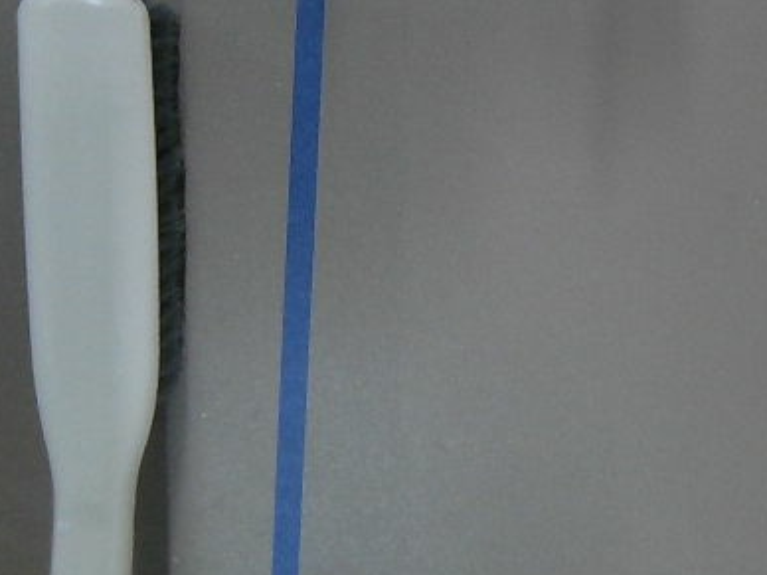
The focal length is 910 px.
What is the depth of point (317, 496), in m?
0.342
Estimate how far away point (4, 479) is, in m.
0.330
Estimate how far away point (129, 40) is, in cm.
28.4
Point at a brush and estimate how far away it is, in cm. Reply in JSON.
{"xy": [97, 62], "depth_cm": 28.2}
